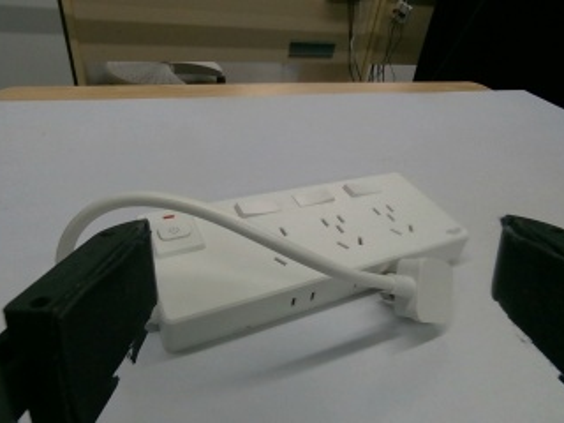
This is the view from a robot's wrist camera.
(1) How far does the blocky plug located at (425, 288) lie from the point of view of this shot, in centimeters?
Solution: around 21.3 cm
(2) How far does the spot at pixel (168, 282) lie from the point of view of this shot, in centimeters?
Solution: around 20.3 cm
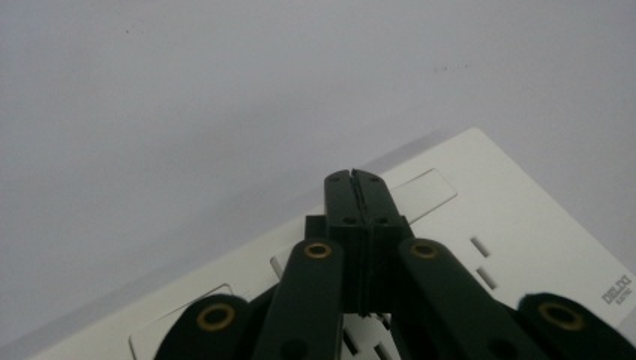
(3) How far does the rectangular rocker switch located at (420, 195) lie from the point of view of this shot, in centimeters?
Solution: around 12.2 cm
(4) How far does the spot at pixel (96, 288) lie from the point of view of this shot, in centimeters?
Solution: around 12.1 cm
